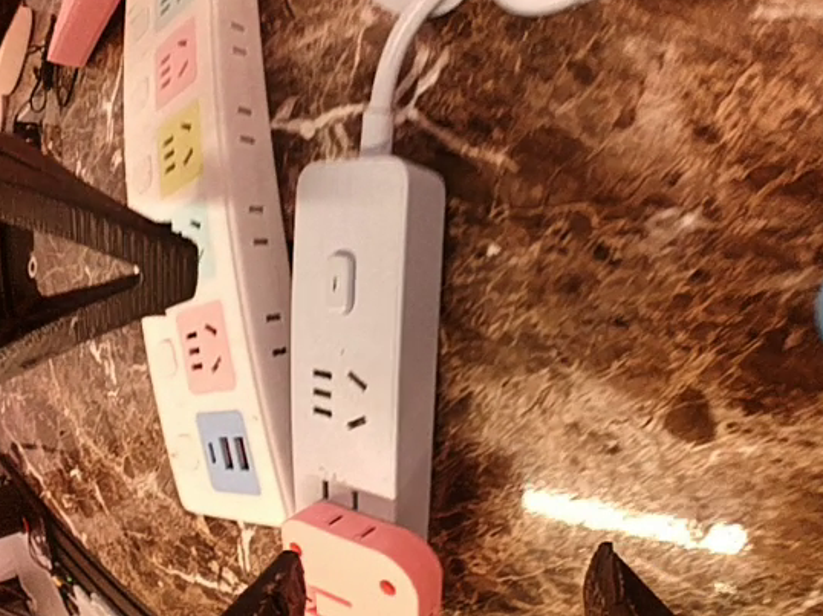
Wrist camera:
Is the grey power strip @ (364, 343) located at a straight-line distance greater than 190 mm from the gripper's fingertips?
no
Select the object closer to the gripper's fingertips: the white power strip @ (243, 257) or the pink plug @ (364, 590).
the pink plug
